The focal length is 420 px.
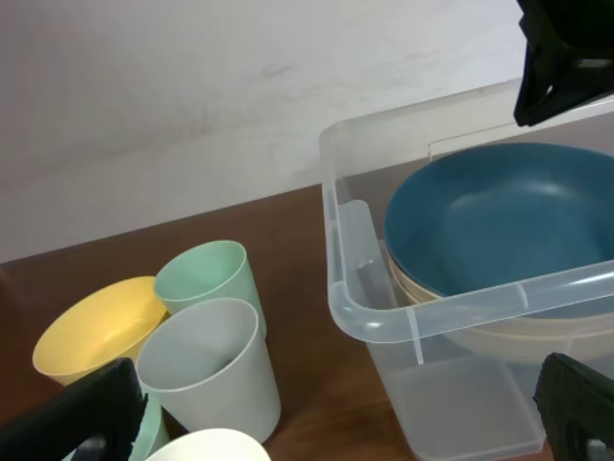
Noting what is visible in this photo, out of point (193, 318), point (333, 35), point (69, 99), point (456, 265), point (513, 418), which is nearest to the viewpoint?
point (513, 418)

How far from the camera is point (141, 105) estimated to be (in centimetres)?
57.7

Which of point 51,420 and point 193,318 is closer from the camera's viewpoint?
point 51,420

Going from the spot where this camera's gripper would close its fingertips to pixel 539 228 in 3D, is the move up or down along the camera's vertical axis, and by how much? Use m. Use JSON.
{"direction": "up", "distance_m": 0.036}

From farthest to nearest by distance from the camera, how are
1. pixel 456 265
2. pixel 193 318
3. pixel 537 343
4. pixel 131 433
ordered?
pixel 456 265 → pixel 193 318 → pixel 537 343 → pixel 131 433

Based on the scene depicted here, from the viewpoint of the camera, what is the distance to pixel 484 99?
0.362 metres

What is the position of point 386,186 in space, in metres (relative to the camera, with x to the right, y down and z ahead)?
(0.079, -0.043, 0.403)

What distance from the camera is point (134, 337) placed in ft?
1.382

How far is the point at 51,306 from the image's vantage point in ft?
1.753

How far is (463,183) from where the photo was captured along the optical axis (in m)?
0.368

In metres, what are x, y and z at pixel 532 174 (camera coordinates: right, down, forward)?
(0.202, -0.050, 0.354)

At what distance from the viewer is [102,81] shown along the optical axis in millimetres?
565

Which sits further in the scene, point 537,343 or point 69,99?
point 69,99

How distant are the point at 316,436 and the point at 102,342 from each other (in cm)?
25.2

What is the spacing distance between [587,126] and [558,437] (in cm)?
38.4

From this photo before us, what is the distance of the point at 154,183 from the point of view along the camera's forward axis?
0.629m

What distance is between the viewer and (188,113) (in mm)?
579

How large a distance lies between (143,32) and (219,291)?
395 millimetres

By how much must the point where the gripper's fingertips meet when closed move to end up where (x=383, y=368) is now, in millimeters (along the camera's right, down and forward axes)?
(28, 30, 96)

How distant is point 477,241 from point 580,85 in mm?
145

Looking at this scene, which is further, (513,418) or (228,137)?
(228,137)

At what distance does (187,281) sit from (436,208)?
8.91 inches

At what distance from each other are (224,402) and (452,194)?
25.5 centimetres

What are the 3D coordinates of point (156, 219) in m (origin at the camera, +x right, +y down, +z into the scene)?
(-0.228, -0.017, 0.659)

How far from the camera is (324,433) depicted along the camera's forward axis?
0.276 m

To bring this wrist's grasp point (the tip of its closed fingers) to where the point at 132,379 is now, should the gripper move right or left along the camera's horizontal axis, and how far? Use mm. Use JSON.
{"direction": "left", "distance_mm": 46}

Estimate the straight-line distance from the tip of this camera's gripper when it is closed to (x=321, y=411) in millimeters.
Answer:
217
